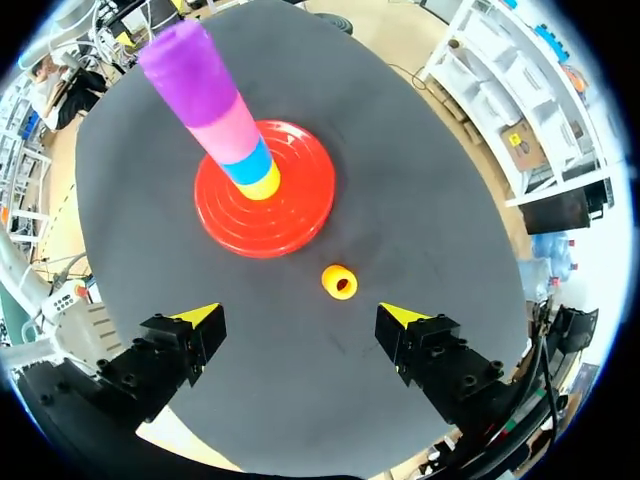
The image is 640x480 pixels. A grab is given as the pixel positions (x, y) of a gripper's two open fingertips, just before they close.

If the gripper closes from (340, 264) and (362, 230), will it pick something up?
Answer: No

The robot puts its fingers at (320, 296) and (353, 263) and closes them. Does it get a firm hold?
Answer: Yes

